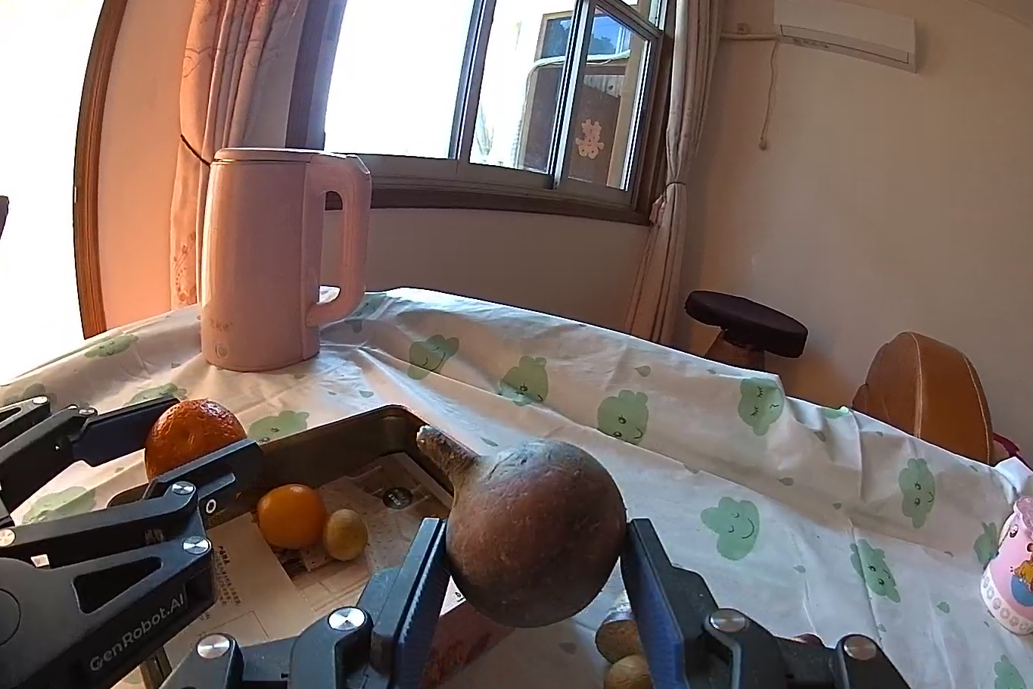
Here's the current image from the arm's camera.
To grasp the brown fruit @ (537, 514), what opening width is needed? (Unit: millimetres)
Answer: ~40 mm.
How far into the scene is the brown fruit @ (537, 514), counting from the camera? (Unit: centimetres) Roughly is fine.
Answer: ~9 cm.
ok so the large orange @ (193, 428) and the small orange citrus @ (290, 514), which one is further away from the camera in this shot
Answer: The small orange citrus.
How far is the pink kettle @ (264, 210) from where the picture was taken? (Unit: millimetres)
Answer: ~341 mm.
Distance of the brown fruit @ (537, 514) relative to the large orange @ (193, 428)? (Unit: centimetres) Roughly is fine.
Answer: ~13 cm.
